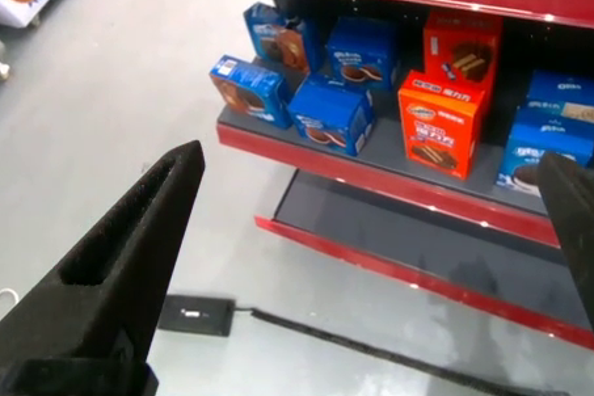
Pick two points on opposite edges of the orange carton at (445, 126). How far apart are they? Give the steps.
Actual span ≈ 10.4 cm
Edges: (402, 114), (477, 136)
Span in the image = √((477 - 402)² + (136 - 114)²) = 78 px
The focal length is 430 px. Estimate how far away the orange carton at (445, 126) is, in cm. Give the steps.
Distance from the camera = focal length · actual span / span in the image = 430 · 10.4 / 78 = 57.3 cm
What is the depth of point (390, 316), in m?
1.088
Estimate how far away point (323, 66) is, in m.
0.813
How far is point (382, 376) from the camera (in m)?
1.040
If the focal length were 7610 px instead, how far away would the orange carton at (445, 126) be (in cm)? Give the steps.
Distance from the camera = focal length · actual span / span in the image = 7610 · 10.4 / 78 = 1014.7 cm
